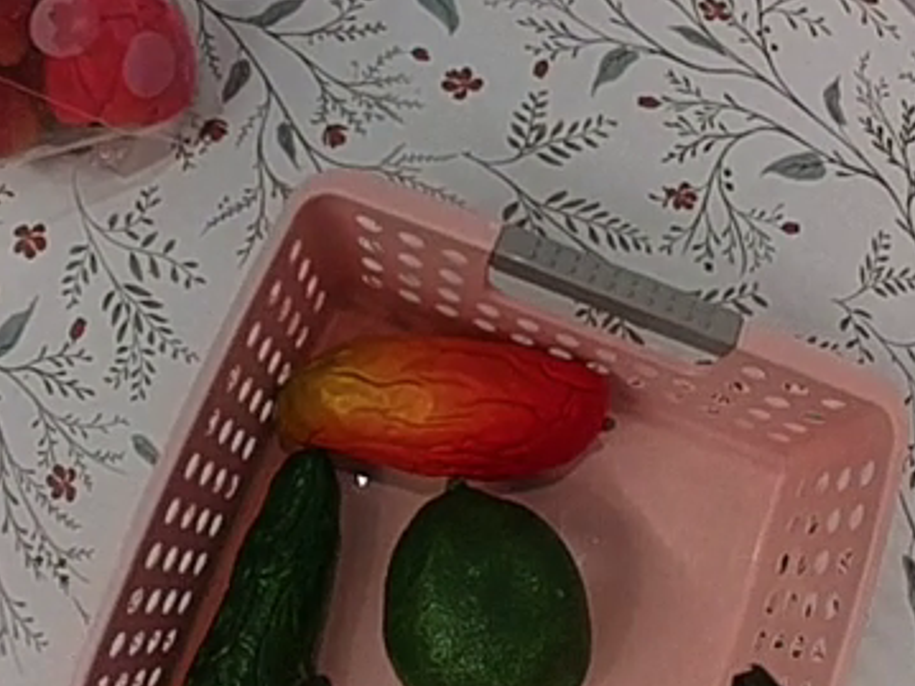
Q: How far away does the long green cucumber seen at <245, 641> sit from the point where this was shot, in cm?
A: 24.9 cm or so.
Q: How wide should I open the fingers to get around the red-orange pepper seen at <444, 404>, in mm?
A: I'd estimate 47 mm.
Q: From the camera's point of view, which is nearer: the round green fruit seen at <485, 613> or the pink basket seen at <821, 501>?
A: The round green fruit, it seems.
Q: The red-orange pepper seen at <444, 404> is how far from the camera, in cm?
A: It's roughly 27.6 cm from the lens.
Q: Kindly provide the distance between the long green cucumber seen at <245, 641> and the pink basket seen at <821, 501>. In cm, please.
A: Around 19.9 cm.
